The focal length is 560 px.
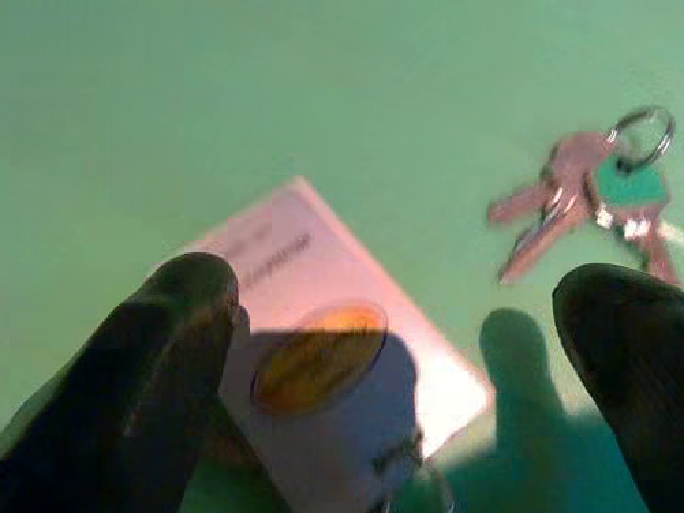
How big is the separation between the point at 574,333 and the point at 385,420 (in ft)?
0.147

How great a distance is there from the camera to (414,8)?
19.1cm

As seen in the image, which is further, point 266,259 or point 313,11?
point 313,11

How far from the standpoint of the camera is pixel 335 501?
4.41 inches

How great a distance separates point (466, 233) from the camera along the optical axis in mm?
146

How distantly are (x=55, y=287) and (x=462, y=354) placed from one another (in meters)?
0.108

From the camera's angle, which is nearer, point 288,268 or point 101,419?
point 101,419

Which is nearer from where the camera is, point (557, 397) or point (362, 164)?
point (557, 397)

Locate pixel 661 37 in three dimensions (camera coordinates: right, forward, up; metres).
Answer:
(0.103, 0.173, 0.071)

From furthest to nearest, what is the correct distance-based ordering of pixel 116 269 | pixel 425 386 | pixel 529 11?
pixel 529 11
pixel 116 269
pixel 425 386

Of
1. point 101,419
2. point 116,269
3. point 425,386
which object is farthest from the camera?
point 116,269

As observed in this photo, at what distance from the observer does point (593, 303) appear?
89 millimetres

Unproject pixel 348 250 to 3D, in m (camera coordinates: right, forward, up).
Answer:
(0.002, 0.147, 0.002)

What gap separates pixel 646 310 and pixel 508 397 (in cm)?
5.7

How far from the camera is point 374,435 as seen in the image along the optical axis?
118 millimetres

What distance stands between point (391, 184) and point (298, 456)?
0.077 metres

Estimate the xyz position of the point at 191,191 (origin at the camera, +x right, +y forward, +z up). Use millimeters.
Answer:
(-43, 160, 19)

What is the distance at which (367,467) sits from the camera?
115mm

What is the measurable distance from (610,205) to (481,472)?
0.257 feet

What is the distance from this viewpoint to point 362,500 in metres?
0.112

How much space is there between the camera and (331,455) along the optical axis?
0.381 ft

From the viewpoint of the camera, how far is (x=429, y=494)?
0.374 feet

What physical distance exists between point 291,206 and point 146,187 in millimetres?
44
